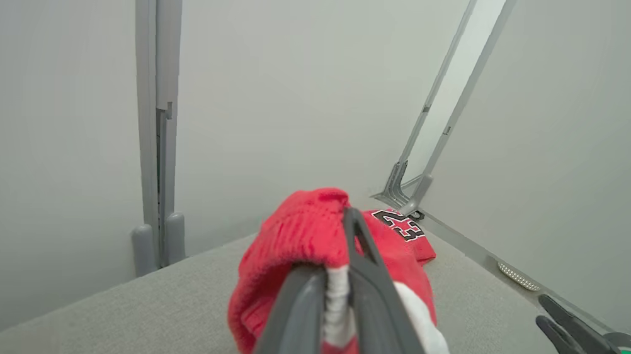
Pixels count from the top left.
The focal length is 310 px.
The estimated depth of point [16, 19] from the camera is 303 millimetres.
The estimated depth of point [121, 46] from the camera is 378 millimetres.
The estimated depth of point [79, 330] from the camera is 353 millimetres.
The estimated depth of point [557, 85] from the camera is 722 millimetres.
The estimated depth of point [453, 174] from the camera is 946 millimetres.
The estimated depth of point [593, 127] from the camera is 682 millimetres.
